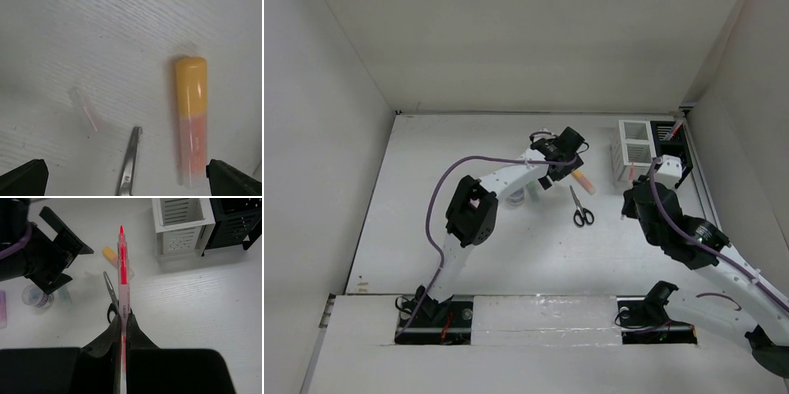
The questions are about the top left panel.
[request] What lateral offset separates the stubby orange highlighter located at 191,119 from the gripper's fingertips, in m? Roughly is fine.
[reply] right 0.05 metres
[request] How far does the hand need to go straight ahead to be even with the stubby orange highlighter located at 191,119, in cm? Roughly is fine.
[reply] approx. 6 centimetres
